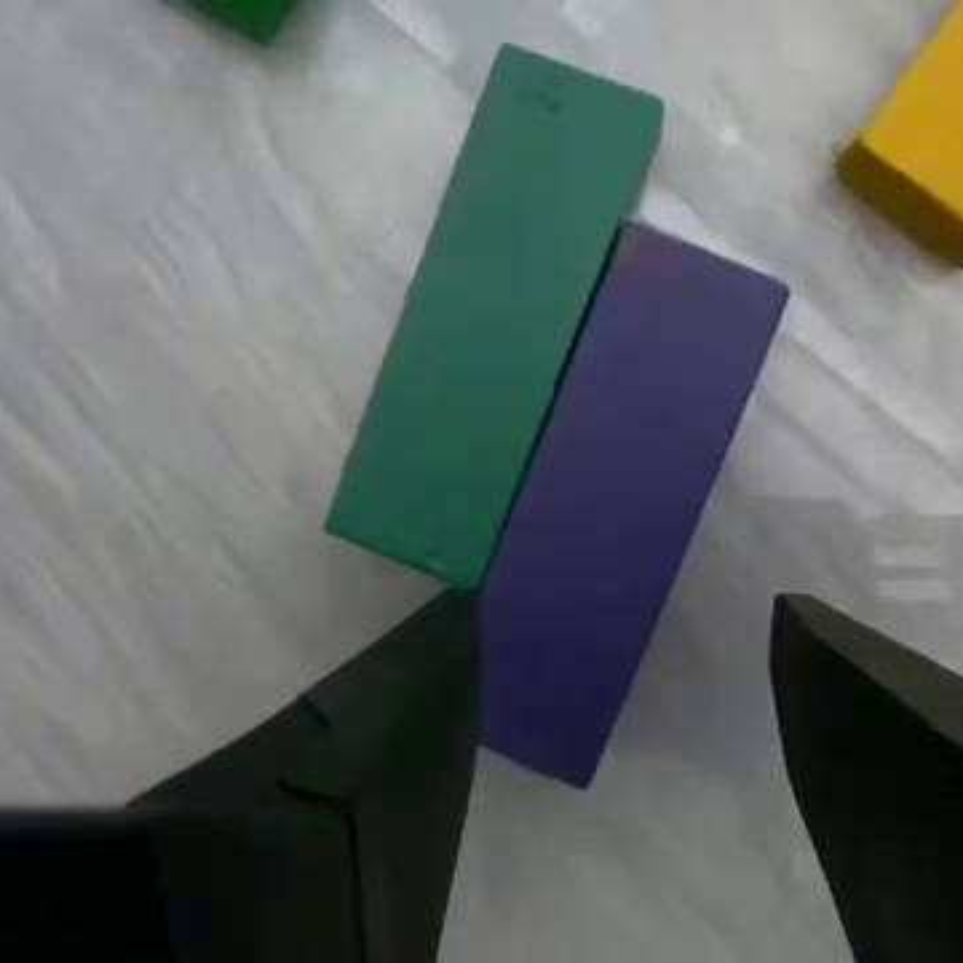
1. In the camera on the hand, the green block near <563, 137> is how much up or down from the gripper center line (cm)? A rough figure will do.
6 centimetres up
2. How far to the side of the end effector does the green block near <563, 137> lie (cm)? A rough figure will do.
1 centimetre left
3. What forward advance puts the fingertips level with the green block near <563, 137> (cm)? A rough figure will do.
~3 centimetres
